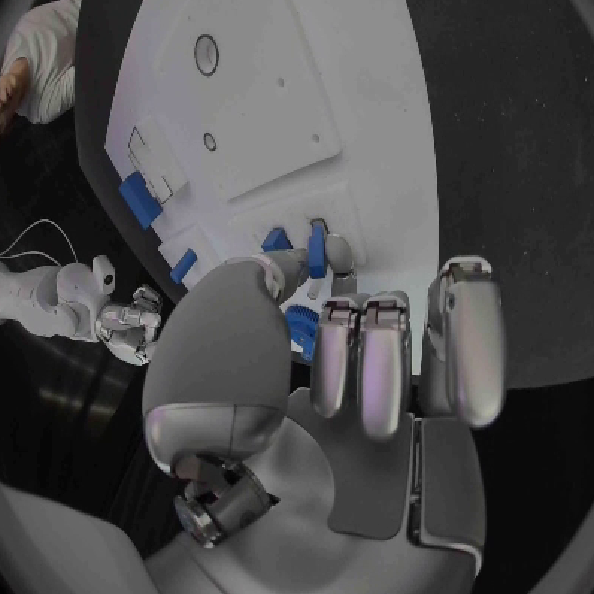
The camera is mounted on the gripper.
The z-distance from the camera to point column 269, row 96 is 3.5 inches.
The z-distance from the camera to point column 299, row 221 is 5.5 inches.
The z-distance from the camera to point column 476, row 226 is 3.6 inches.
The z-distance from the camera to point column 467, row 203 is 3.5 inches.
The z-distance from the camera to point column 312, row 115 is 3.5 inches.
